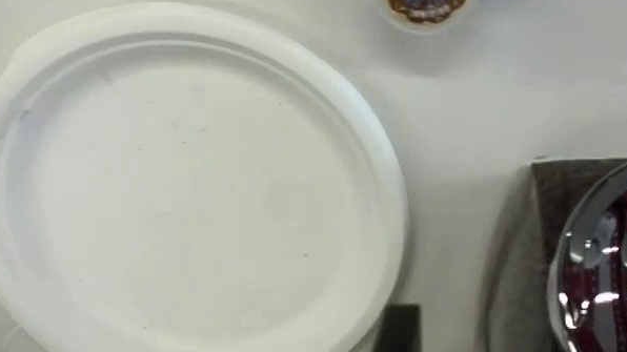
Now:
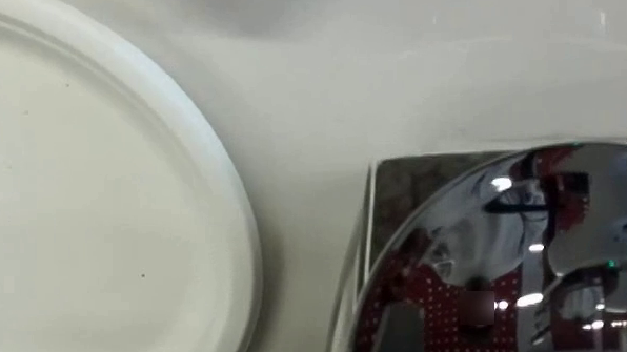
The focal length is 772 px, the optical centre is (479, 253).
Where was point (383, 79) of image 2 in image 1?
[512, 109]
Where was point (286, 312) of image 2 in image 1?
[413, 289]
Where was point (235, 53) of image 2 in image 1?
[406, 86]
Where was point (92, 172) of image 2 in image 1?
[284, 172]
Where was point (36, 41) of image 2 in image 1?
[264, 72]
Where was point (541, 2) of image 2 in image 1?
out of view
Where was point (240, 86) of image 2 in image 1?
[406, 111]
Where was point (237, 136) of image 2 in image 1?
[397, 148]
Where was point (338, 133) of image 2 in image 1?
[473, 149]
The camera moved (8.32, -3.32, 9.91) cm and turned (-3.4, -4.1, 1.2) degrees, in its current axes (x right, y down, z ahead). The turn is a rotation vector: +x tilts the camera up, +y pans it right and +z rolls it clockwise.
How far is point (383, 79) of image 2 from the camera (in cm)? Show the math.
Same point in image 1: (512, 109)
Lens distortion: small
With the camera's turn undone = (512, 109) rotated by (3.4, 4.1, -1.2) degrees = (565, 59)
Disparity in x = 565 - 383 = 182 px
Pixels from centre = 565 - 479 = 86 px
Depth = (focal length * move right - pixels from centre * move ahead) / disparity = (772 * 8.32 - 86 * 9.91) / 182 = (6423.04 - 852.26) / 182 = 5570.78 / 182 = 30.6 cm
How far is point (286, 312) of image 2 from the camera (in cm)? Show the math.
Same point in image 1: (413, 289)
Lens distortion: small
With the camera's turn undone = (413, 289) rotated by (3.4, 4.1, -1.2) degrees = (469, 244)
Disparity in x = 469 - 286 = 183 px
Pixels from centre = 469 - 479 = -10 px
Depth = (focal length * move right - pixels from centre * move ahead) / disparity = (772 * 8.32 - (-10) * 9.91) / 183 = (6423.04 - (-99.1)) / 183 = 6522.14 / 183 = 35.6 cm
